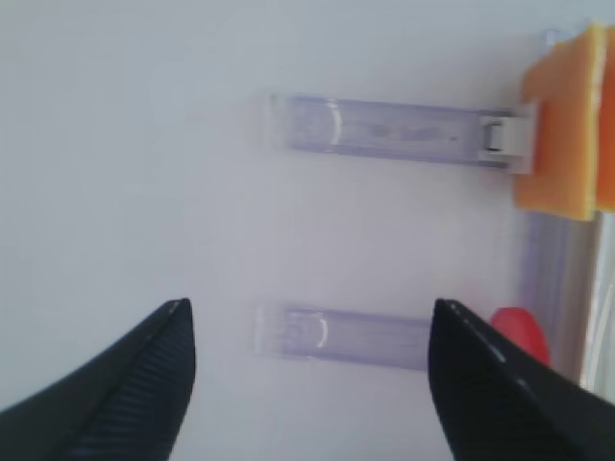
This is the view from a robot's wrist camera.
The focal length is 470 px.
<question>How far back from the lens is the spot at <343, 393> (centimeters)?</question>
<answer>32.2 cm</answer>
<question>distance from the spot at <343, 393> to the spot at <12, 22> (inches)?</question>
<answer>13.1 in</answer>
